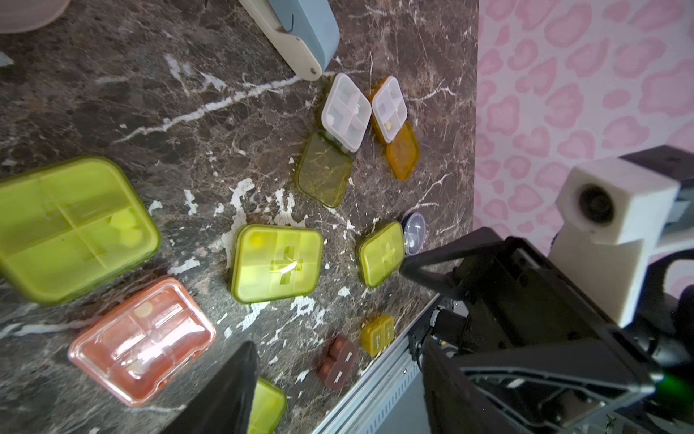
To bring the tool in line with the salmon box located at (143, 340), nudge it left.
In this camera frame, the fingers aim at the stapler once they move up.
According to the wrist camera, the amber-lidded pillbox located at (389, 104) sits relative to the claw's center line at 6.6 centimeters up.
From the hand's current position, the lime boxes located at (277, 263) are to the left.
Looking down the gripper's axis, the fingertips are behind the lime-lidded pillbox located at (346, 112) by 24.3 centimeters.
Depth-wise, along the approach, the salmon box lies in front of the fingers by 5.6 centimeters.
